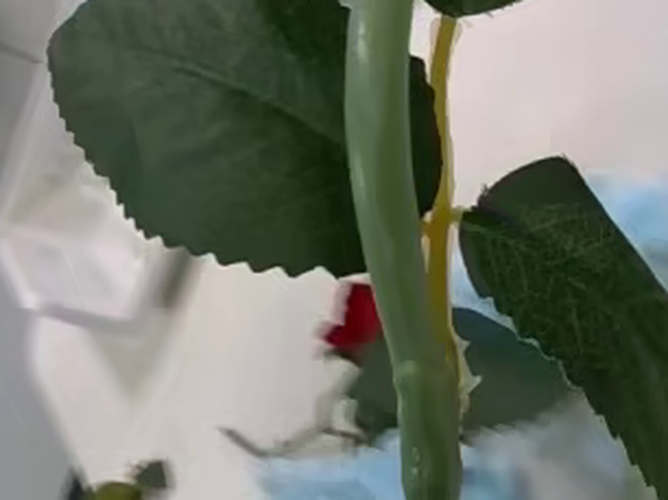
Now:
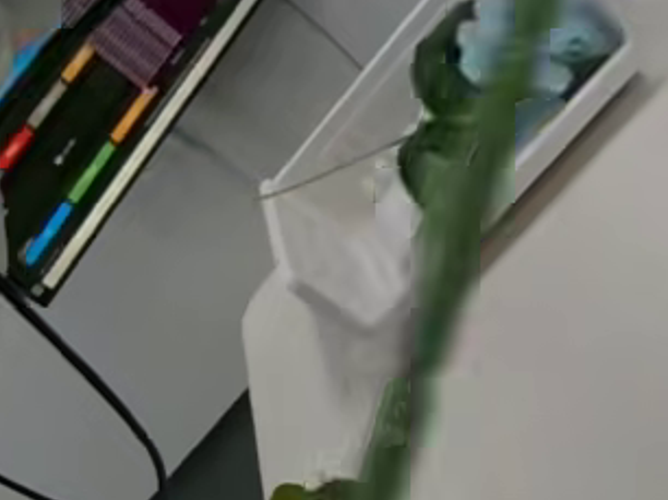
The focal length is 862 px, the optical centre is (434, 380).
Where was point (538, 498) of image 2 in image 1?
[298, 408]
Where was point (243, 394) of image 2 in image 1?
hidden
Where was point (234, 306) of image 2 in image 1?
hidden
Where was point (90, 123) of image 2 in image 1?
out of view
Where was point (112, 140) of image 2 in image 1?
out of view
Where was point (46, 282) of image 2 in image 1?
out of view
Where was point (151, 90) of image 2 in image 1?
out of view
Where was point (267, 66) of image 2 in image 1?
out of view
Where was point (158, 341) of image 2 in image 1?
out of view
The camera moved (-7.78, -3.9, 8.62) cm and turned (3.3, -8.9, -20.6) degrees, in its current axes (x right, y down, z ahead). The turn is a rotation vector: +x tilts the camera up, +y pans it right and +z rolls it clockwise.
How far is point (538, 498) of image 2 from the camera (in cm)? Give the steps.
Same point in image 1: (298, 408)
Lens distortion: small
Corrected for the turn = (298, 408) rotated by (-3.3, 8.9, 20.6) degrees = (420, 431)
Shift in x = 420 − 538 = -118 px
Pixels from centre = 420 − 434 = -14 px
Depth = (focal length × move right − pixels from centre × move ahead) / shift = (862 × (-7.78) − (-14) × 8.62) / (-118) = (-6706.36 − (-120.68)) / (-118) = -6585.68 / (-118) = 55.8 cm
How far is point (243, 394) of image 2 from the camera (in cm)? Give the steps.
Same point in image 1: hidden, so can't triangulate
Depth by eye ≈ 291.7 cm
